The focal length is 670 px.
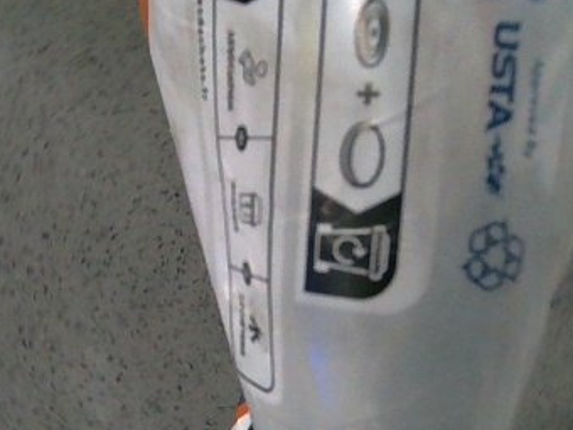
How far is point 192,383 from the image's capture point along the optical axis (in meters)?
0.266

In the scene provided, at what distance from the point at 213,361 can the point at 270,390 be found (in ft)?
0.708

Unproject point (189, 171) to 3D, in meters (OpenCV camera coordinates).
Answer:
(-0.010, -0.005, 0.070)

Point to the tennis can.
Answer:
(393, 169)

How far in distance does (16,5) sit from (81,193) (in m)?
0.102

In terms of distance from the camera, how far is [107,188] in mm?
291

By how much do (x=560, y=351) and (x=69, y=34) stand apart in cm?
27.8

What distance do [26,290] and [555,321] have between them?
24.5 centimetres

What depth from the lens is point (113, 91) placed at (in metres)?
0.311

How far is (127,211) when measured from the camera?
289mm

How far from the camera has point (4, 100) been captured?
29.4 centimetres

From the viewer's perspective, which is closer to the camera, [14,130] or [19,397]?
[19,397]

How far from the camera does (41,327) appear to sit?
258 millimetres

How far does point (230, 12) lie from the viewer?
0.200 feet

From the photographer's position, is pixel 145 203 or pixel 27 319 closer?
pixel 27 319

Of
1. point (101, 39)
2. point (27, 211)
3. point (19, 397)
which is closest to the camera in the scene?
point (19, 397)

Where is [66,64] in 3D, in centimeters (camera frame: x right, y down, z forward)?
(-10.2, -6.9, 31.0)

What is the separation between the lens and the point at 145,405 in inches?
10.13
